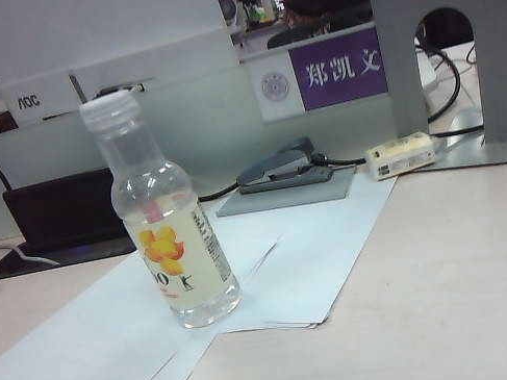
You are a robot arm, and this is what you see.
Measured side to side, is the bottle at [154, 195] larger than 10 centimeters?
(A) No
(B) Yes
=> (A)
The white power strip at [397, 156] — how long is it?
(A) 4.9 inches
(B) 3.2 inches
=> (B)
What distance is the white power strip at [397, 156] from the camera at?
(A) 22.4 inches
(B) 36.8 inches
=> (A)
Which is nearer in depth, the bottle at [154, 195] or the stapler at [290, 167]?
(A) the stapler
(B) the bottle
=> (B)
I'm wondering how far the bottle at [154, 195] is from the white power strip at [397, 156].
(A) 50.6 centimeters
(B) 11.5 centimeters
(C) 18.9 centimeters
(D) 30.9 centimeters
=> (D)
